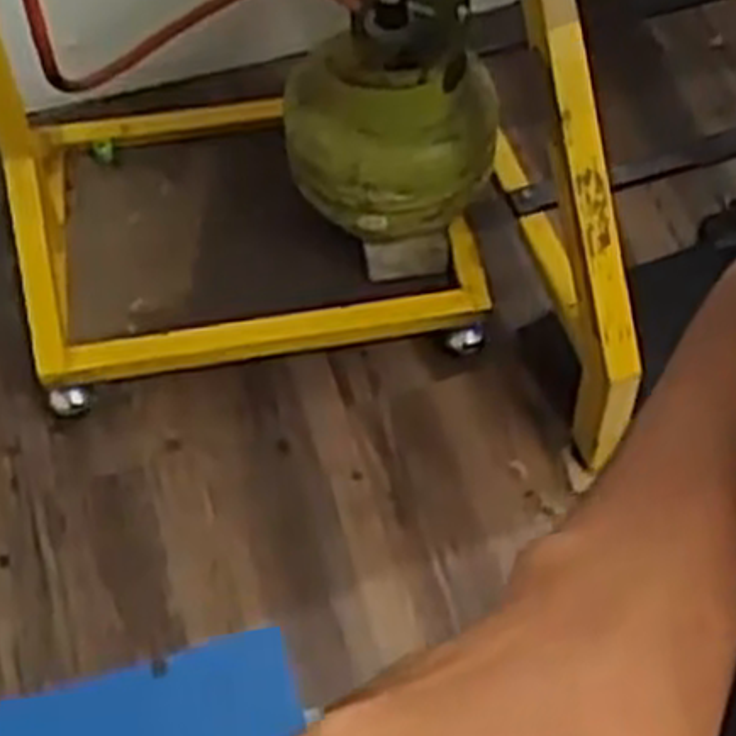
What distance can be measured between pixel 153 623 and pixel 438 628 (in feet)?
1.138

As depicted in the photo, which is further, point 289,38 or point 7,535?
point 289,38

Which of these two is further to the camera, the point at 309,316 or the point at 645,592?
the point at 309,316

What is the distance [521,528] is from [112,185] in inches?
26.65

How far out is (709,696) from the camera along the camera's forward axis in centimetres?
27.9

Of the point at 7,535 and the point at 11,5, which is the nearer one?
the point at 11,5

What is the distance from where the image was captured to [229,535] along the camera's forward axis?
1630 mm

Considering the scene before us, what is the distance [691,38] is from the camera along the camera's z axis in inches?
76.82

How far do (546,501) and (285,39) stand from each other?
733 mm

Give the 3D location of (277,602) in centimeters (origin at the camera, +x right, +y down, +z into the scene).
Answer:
(-10.2, 26.5, 160.1)

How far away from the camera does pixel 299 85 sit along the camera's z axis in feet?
5.059

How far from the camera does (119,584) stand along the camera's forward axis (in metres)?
1.655

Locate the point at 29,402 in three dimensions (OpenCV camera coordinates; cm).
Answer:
(-41.2, 3.9, 170.1)

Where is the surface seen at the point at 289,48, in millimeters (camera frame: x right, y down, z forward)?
(-113, -457, 1910)

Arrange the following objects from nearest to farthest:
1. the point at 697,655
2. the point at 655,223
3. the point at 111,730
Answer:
1. the point at 697,655
2. the point at 111,730
3. the point at 655,223

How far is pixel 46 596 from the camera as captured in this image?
1620 millimetres

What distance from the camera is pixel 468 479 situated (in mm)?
1685

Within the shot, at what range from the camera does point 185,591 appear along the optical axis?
1.599 metres

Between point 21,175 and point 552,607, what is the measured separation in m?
1.477

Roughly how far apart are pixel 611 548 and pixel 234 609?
1.333 m

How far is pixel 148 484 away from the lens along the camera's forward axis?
63.79 inches

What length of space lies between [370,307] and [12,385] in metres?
0.443

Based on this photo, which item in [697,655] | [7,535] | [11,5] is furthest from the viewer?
[7,535]
